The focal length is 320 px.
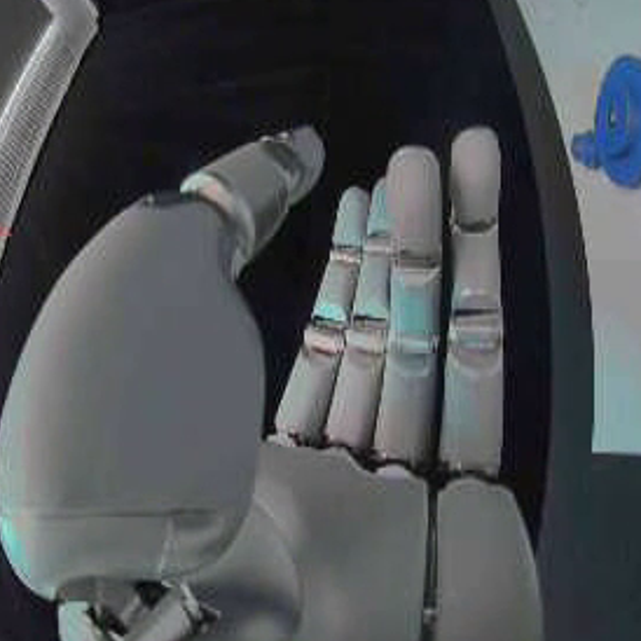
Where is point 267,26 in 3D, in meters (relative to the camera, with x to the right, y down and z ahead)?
(-0.136, -0.722, 0.786)

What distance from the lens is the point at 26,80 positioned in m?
0.848

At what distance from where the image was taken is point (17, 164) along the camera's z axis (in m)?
0.889

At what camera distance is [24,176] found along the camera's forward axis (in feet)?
3.055

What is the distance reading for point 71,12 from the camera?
941 millimetres

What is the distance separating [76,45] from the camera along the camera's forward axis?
1024mm

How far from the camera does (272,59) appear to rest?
2.487 feet

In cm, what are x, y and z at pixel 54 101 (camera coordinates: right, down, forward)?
(-126.6, -82.5, 99.6)

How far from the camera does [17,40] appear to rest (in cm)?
74.0

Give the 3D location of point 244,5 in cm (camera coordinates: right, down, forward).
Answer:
(-22.9, -86.2, 83.3)

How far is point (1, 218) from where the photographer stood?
2.822 feet

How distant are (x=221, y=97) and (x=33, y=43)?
3.911 feet

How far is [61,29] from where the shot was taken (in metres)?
0.927
